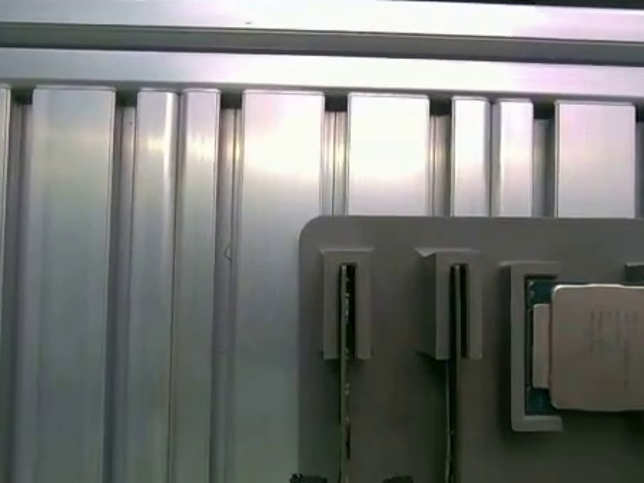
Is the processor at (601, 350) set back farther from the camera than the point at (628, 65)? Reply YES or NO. NO.
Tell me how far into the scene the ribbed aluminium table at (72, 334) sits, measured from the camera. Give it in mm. 207 mm.
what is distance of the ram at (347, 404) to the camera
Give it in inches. 7.5 in.
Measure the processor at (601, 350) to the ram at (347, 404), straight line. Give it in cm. 8.9 cm.
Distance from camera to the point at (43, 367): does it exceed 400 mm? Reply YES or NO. NO.
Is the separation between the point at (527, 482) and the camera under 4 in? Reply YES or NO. NO.
